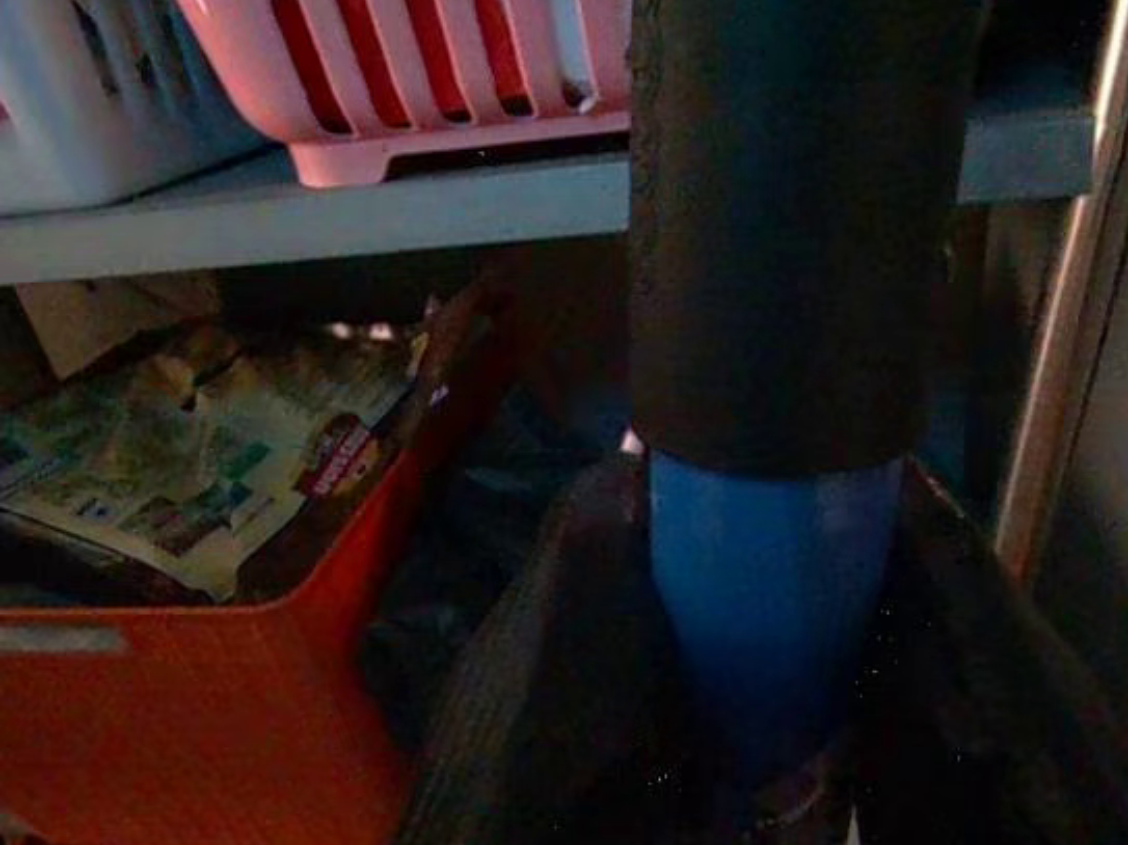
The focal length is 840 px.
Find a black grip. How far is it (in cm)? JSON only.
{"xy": [800, 75], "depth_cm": 5.4}
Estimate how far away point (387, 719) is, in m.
0.420
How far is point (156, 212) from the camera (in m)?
0.290
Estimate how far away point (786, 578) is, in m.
0.063
